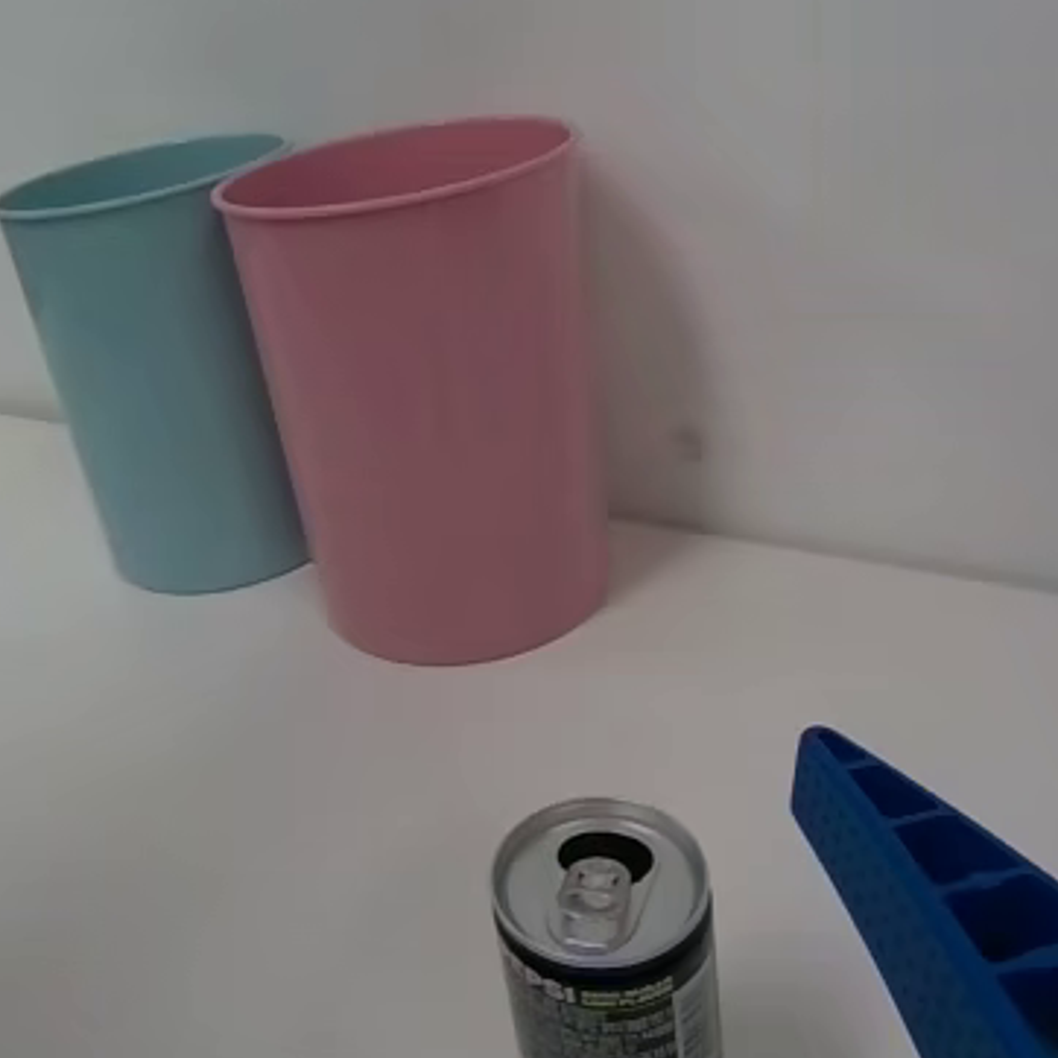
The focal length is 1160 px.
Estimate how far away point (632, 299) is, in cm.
57.0
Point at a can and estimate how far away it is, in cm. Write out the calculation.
Pixel: (606, 939)
Endpoints: (516, 1026), (717, 1008)
Span in pixels = sqrt((717 - 516)^2 + (1026 - 1008)^2) = 202 px
True span: about 4.8 cm
Distance = focal length * true span / span in pixels = 1160 * 4.8 / 202 = 27.6 cm
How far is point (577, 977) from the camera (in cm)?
25.7
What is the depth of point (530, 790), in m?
0.452
